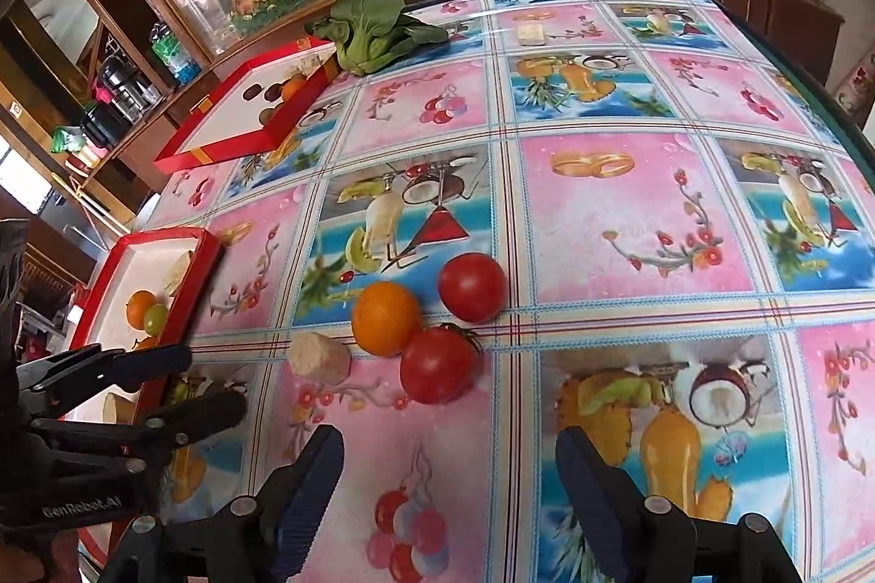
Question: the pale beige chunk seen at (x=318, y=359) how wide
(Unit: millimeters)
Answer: 23mm

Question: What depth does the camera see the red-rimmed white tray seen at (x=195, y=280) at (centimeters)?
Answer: 24.3cm

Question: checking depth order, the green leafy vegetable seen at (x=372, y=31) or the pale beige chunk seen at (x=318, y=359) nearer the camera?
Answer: The pale beige chunk

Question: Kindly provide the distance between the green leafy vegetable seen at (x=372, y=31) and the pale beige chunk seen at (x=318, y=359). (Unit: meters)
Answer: 0.353m

